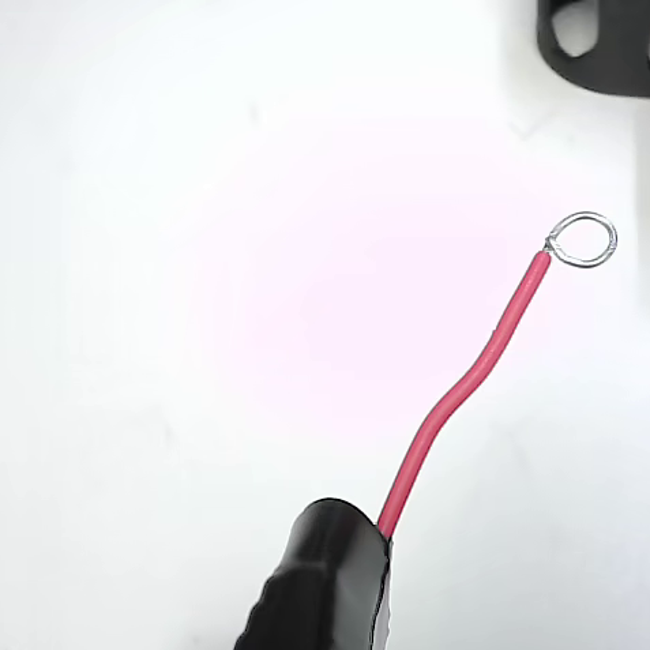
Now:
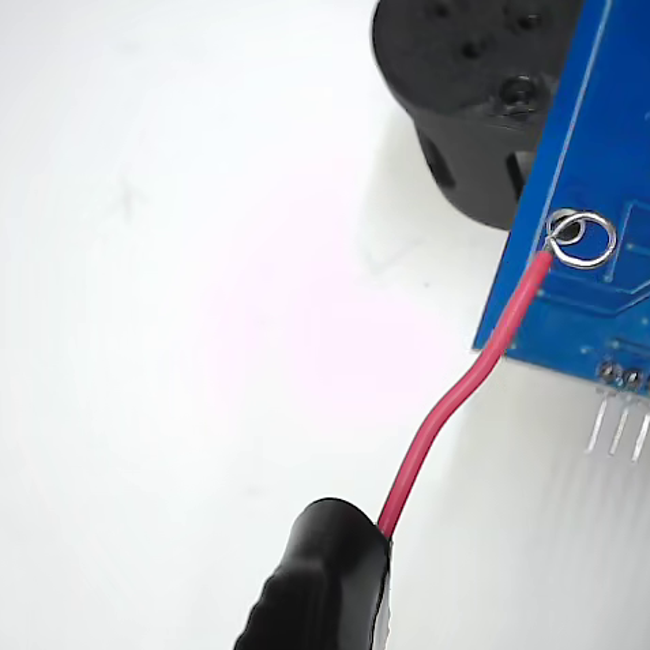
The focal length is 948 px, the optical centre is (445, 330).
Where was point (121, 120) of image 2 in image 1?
[236, 55]
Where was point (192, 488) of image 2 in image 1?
[386, 327]
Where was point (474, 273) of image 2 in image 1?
[617, 124]
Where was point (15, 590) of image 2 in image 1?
[162, 487]
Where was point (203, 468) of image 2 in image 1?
[396, 306]
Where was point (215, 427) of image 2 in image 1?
[402, 269]
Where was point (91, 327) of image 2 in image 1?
[238, 212]
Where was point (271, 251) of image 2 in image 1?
[425, 127]
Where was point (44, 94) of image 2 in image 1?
[138, 48]
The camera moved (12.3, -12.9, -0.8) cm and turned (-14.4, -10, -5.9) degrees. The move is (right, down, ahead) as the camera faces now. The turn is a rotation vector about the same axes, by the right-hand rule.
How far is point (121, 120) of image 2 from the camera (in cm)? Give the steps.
In image 1: (236, 55)
Lens distortion: too large to triangulate
Estimated depth ≈ 35.2 cm
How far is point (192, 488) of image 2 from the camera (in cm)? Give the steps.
In image 1: (386, 327)
Lens distortion: too large to triangulate
Estimated depth ≈ 30.2 cm
